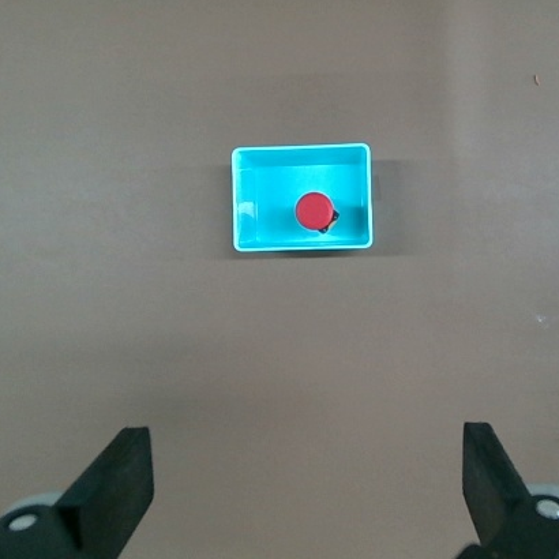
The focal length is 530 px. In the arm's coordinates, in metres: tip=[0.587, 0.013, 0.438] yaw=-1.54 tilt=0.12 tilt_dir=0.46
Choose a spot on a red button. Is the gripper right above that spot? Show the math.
Red button: at (314, 207)
Where the gripper would land: (356, 300)
Gap right in the image ≈ -0.038 m
Gap up in the image ≈ 0.101 m
Image right, in the arm's axes = (cos(yaw), sin(yaw)) = (cos(-1.54), sin(-1.54)) = (0.031, -1.000)
Image up, in the arm's axes = (-sin(yaw), cos(yaw)) = (1.000, 0.031)
Move = gap right · image right + gap up · image up = -0.038 · (0.031, -1.000) + 0.101 · (1.000, 0.031) = (0.100, 0.041) m
New position = tip + move = (0.587, 0.013) + (0.100, 0.041) = (0.687, 0.054) m
Distance to move = √(0.100² + 0.041²) = 0.108 m
Lined up (within 0.02 m)? 0.108 ≥ 0.02, so no
